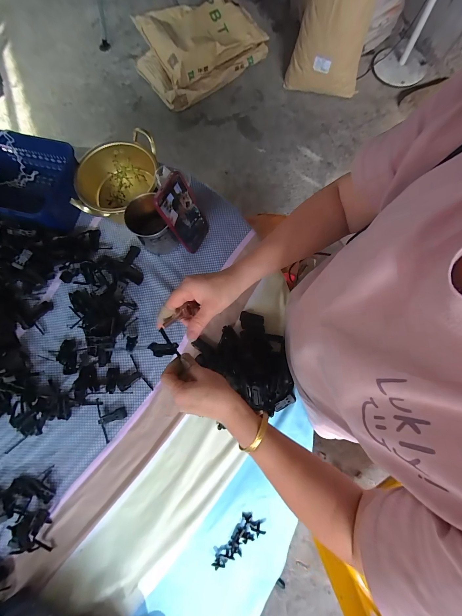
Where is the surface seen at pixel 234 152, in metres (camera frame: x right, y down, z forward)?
(0.019, -0.952, 1.578)

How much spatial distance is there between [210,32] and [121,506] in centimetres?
242.5

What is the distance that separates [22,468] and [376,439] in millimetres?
613

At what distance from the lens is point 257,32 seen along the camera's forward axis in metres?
1.797

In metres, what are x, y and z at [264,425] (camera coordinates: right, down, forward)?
(0.043, 0.148, 0.324)

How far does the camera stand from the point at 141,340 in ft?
1.707

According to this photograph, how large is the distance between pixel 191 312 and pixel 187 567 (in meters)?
0.442

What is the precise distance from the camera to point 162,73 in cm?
161.0

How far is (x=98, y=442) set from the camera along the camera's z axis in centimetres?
49.0

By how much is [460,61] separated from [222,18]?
5.221ft

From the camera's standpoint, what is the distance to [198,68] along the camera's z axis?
164.7 centimetres

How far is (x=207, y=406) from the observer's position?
32.8 cm

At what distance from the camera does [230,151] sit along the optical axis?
62.20 inches

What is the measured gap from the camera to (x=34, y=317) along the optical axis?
539mm

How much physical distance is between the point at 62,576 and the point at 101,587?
0.071m

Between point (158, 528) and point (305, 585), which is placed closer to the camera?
point (158, 528)

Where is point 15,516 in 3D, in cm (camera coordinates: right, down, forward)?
(-38.1, 36.9, 45.6)

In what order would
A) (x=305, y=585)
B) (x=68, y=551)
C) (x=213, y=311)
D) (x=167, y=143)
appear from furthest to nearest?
1. (x=167, y=143)
2. (x=305, y=585)
3. (x=68, y=551)
4. (x=213, y=311)

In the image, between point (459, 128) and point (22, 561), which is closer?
point (459, 128)

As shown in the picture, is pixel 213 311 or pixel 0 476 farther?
pixel 0 476

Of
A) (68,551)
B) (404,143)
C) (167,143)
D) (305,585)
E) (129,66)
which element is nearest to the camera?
(404,143)

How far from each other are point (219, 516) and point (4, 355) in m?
0.511

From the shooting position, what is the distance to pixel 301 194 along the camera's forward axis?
5.137 ft
